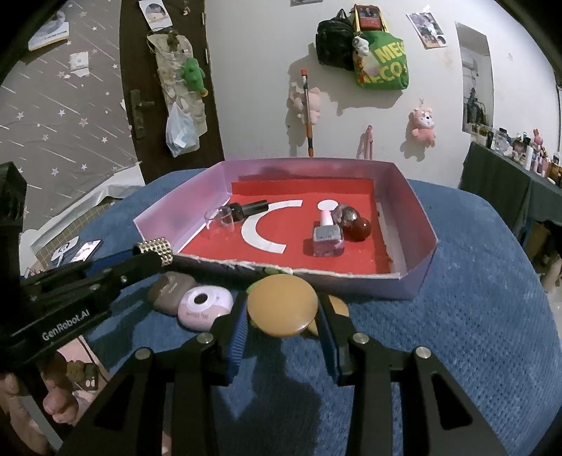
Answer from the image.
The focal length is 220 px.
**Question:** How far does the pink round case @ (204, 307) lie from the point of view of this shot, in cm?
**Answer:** 17.0 centimetres.

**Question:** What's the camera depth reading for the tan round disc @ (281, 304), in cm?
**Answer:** Depth: 11.3 centimetres.

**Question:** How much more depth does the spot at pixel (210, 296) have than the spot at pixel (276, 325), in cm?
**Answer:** It's 7.5 centimetres deeper.

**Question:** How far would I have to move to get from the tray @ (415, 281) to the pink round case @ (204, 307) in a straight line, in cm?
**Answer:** The distance is about 18.1 centimetres.

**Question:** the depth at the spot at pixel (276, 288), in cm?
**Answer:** Depth: 12.0 centimetres.

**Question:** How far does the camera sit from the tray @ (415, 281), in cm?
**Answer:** The tray @ (415, 281) sits about 15.7 centimetres away.

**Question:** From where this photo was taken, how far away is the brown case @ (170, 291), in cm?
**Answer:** Roughly 19.5 centimetres from the viewpoint.

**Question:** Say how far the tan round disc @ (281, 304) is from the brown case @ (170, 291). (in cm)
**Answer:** Close to 14.0 centimetres.

